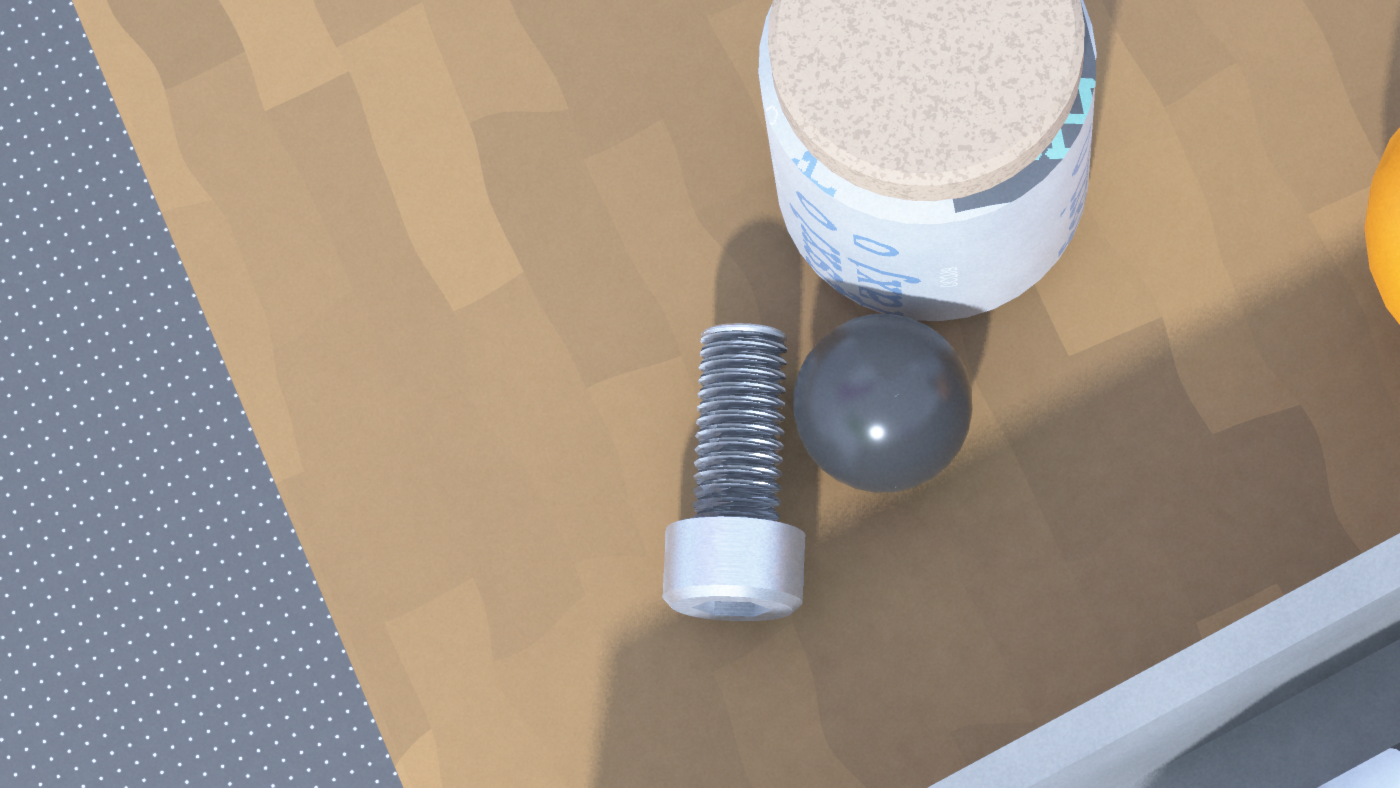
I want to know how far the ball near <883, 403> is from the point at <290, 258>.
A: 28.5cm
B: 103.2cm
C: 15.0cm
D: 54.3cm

C

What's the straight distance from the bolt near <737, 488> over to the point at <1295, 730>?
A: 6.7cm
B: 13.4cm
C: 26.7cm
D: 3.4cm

B

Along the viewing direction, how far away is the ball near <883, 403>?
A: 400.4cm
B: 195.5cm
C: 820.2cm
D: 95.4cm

D

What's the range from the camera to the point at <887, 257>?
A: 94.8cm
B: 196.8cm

A

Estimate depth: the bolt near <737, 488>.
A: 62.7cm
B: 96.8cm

B

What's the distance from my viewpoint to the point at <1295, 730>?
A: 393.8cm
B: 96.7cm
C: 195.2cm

B

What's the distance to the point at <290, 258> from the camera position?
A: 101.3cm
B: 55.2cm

A

